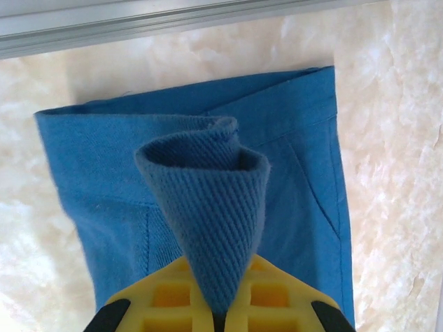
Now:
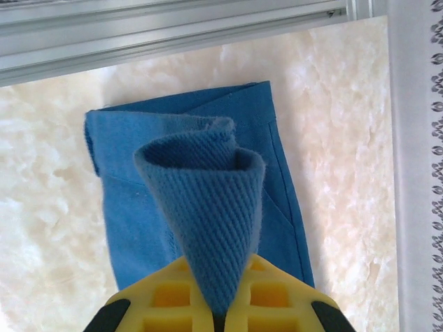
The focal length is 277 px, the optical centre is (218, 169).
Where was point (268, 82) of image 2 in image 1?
[332, 67]
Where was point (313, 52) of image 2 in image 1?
[391, 31]
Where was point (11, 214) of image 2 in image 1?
[18, 221]
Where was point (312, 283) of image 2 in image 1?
[351, 299]
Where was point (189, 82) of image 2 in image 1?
[240, 63]
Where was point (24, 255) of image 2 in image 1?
[33, 269]
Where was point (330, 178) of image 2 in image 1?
[387, 184]
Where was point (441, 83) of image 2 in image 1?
out of view
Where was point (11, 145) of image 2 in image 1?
[17, 137]
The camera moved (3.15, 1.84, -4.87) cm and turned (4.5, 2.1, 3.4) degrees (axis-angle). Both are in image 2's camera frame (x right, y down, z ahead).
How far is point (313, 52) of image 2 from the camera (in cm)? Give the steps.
Same point in image 1: (391, 31)
Lens distortion: small
With the camera's turn undone = (391, 31) rotated by (-4.5, -2.1, -3.4) degrees = (364, 51)
Shift in x = 364 - 313 = 51 px
Pixels from centre = 364 - 218 = 146 px
Depth = (focal length * move right - pixels from centre * move ahead) / shift = (277 * 3.15 - 146 * (-4.87)) / 51 = (872.55 - (-711.02)) / 51 = 1583.57 / 51 = 31.1 cm
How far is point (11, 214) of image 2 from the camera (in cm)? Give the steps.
Same point in image 1: (18, 221)
Lens distortion: small
With the camera's turn undone = (18, 221) rotated by (-4.5, -2.1, -3.4) degrees = (2, 258)
Shift in y = 258 - 214 = 44 px
Pixels from centre = 258 - 169 = 89 px
Depth = (focal length * move down - pixels from centre * move ahead) / shift = (277 * 1.84 - 89 * (-4.87)) / 44 = (509.68 - (-433.43)) / 44 = 943.11 / 44 = 21.4 cm
